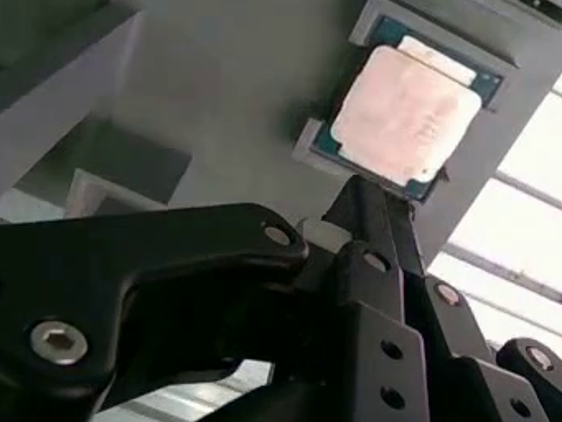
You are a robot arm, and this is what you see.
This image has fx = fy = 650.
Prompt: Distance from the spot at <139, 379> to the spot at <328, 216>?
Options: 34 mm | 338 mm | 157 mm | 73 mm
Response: 73 mm

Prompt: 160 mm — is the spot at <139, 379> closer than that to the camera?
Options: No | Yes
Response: Yes

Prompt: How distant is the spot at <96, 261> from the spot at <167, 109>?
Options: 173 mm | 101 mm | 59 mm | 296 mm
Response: 173 mm

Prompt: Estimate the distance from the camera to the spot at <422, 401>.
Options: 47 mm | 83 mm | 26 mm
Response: 83 mm

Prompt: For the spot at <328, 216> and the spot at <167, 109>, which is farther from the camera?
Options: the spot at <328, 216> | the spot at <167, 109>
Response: the spot at <167, 109>

